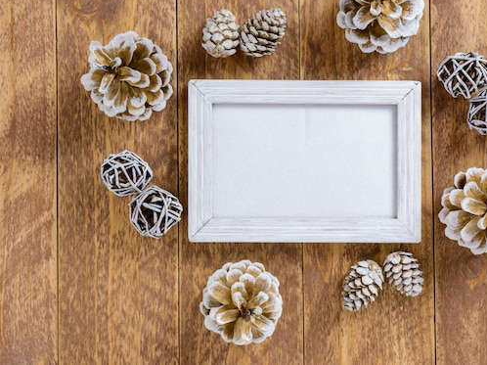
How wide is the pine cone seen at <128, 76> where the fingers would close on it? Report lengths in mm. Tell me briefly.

Just about 72 mm.

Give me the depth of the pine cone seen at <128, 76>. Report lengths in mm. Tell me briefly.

Maybe 557 mm.

